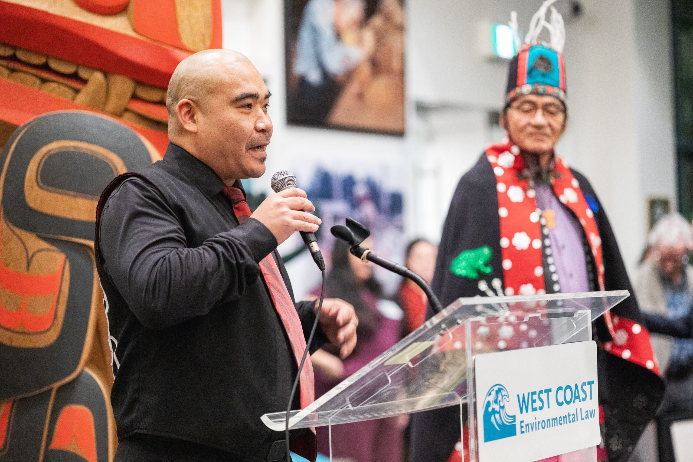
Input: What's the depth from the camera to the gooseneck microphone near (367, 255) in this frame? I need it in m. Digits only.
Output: 1.837
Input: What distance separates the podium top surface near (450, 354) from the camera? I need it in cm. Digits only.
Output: 177.5
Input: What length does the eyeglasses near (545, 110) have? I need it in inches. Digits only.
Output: 5.7
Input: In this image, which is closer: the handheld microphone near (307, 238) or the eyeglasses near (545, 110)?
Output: handheld microphone
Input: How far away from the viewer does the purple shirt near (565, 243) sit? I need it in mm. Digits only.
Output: 2603
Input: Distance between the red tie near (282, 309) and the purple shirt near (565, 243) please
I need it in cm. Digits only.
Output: 102.3
